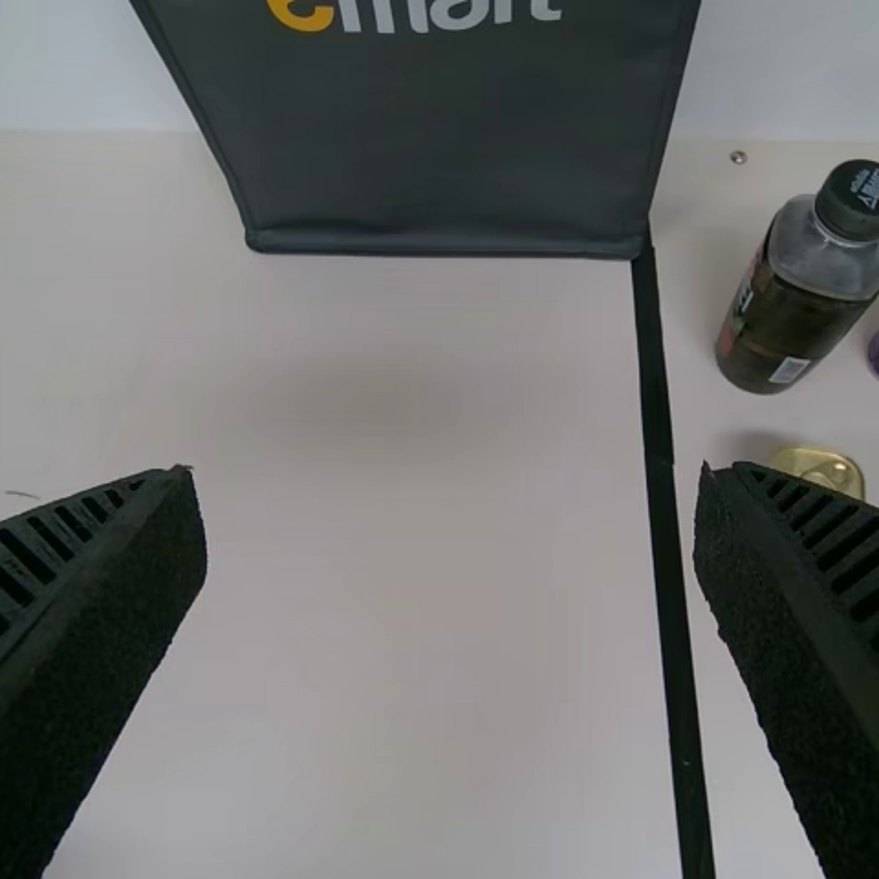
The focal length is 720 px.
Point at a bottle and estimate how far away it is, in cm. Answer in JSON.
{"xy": [819, 270], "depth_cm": 38.5}
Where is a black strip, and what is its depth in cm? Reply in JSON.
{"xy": [649, 337], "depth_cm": 51.7}
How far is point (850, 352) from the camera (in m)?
0.514
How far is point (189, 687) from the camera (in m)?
0.413
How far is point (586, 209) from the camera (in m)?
0.508
